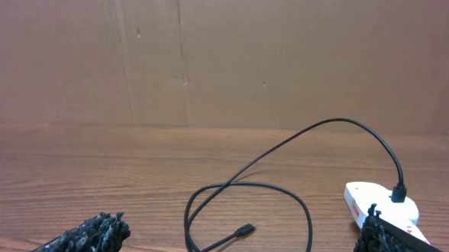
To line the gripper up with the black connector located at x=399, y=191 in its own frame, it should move 18.4 centimetres to the right and 10.7 centimetres down.
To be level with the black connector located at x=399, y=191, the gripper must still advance 16.5 centimetres.
